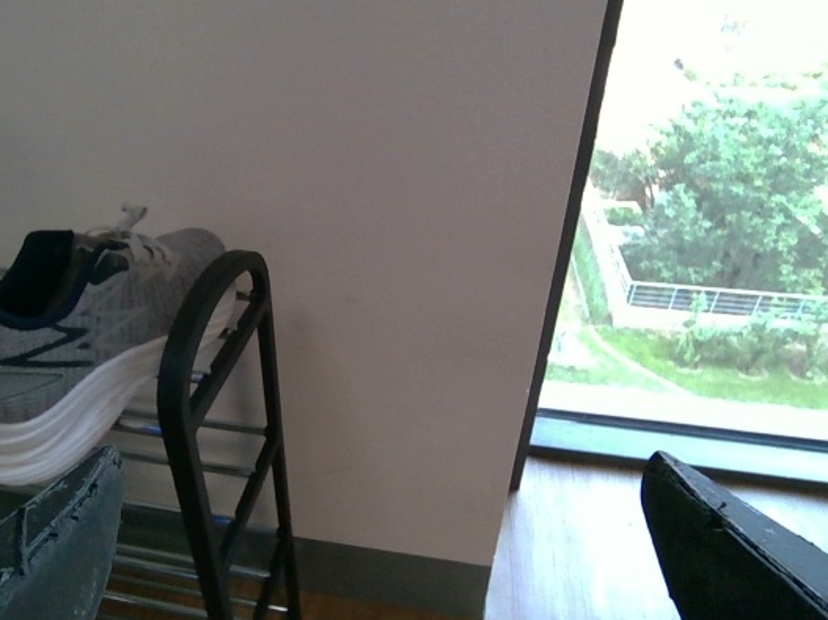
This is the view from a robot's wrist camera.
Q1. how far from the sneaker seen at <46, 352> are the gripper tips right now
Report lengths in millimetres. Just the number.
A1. 299

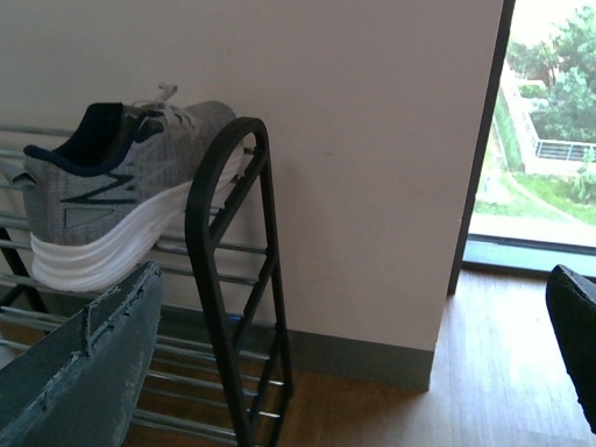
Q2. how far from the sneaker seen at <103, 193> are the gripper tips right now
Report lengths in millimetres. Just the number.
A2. 298

